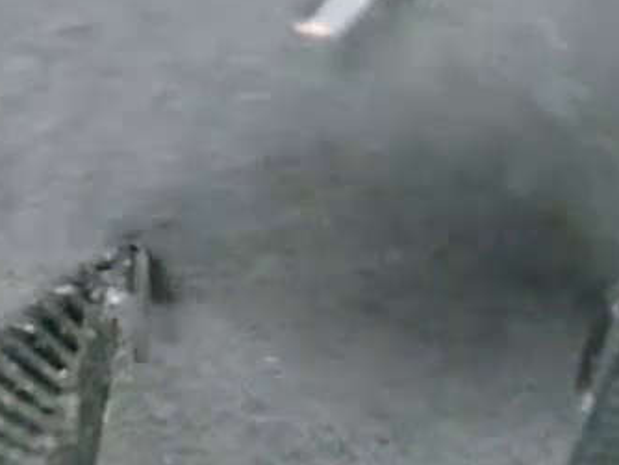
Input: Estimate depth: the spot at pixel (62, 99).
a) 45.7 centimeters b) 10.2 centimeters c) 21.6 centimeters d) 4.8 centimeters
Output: b
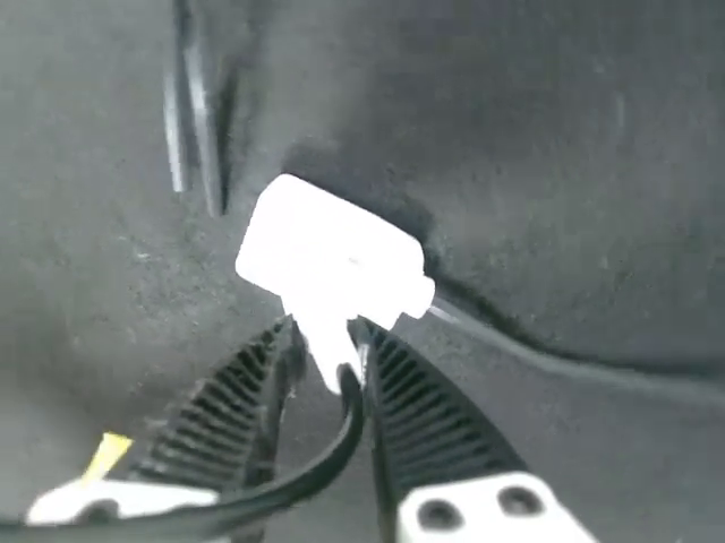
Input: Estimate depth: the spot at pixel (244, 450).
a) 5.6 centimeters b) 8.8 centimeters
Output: b
